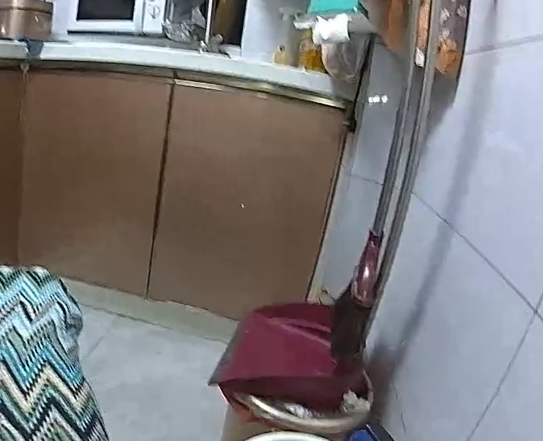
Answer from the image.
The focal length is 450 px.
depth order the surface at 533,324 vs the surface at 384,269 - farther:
the surface at 384,269
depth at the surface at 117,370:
107.3 centimetres
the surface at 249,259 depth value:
125.7 centimetres
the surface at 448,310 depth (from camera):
64.5 centimetres
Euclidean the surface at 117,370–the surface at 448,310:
83.7 centimetres
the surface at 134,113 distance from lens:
116.2 centimetres
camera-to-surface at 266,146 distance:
117.0 centimetres
